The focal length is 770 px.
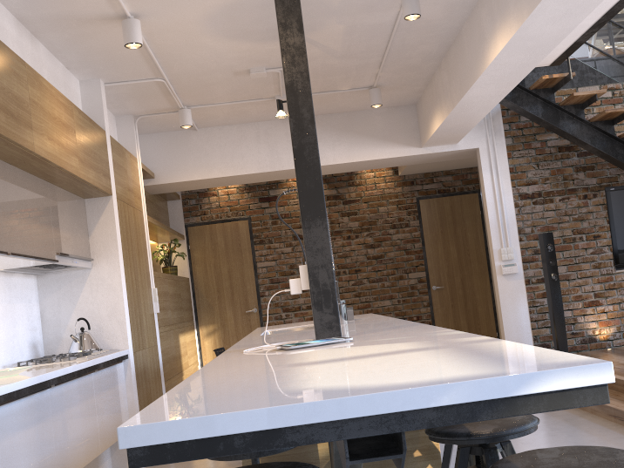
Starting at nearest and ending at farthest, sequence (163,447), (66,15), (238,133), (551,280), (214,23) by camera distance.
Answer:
(163,447)
(66,15)
(214,23)
(551,280)
(238,133)

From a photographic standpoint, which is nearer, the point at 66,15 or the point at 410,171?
the point at 66,15

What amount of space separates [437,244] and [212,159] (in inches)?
125

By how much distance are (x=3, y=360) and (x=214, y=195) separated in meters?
4.79

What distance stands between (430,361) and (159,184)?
632cm

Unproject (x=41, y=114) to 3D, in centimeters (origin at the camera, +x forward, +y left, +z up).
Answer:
(425, 146, 64)

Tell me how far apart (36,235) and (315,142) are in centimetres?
225

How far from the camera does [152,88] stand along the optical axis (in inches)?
243

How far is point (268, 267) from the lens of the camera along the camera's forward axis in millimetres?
9368

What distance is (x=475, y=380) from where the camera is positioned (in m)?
1.26

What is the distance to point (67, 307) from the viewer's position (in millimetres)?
5645

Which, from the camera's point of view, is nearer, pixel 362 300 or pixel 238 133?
pixel 238 133

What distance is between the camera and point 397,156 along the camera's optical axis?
7.73 m

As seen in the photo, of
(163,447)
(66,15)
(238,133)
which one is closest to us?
(163,447)

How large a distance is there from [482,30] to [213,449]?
14.2 ft

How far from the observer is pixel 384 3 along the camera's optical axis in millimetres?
4913

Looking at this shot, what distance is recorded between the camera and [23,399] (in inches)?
142

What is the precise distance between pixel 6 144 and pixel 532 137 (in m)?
5.45

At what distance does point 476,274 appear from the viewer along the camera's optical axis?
30.8ft

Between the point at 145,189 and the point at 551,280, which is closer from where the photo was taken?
the point at 551,280

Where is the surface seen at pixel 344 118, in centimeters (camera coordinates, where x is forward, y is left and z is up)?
(775, -33, 116)

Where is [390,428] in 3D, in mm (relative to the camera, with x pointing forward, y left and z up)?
(1262, -130, -320)

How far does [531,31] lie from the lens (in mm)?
4388
